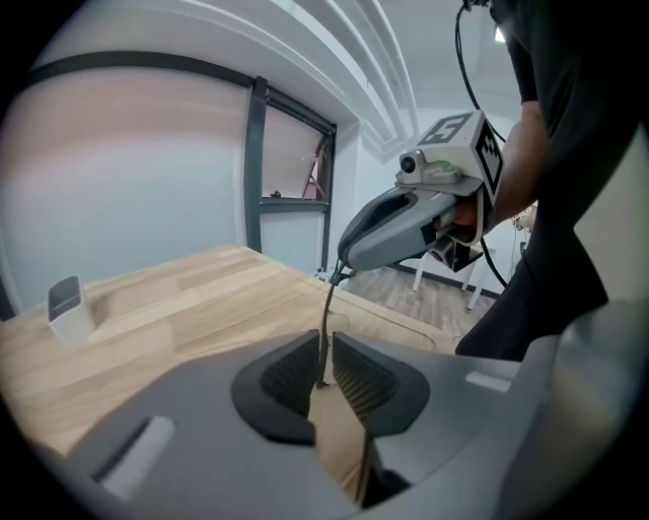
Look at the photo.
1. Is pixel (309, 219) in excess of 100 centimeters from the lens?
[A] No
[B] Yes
B
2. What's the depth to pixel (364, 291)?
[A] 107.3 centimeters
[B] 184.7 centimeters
B
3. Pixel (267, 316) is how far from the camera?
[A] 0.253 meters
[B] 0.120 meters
A
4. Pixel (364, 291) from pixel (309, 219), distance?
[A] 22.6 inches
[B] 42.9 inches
B
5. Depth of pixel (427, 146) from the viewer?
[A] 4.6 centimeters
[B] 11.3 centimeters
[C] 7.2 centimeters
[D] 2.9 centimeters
B
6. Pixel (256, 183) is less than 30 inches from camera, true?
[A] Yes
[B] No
B
